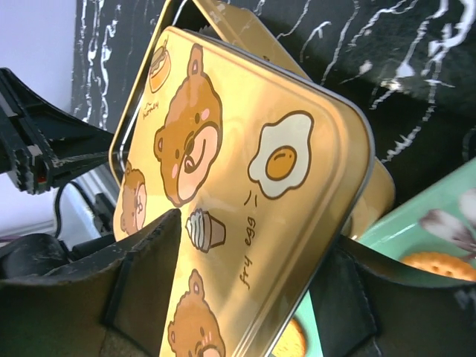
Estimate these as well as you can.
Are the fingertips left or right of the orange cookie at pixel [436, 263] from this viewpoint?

left

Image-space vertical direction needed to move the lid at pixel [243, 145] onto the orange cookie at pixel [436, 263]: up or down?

down

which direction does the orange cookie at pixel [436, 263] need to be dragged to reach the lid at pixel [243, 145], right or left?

left

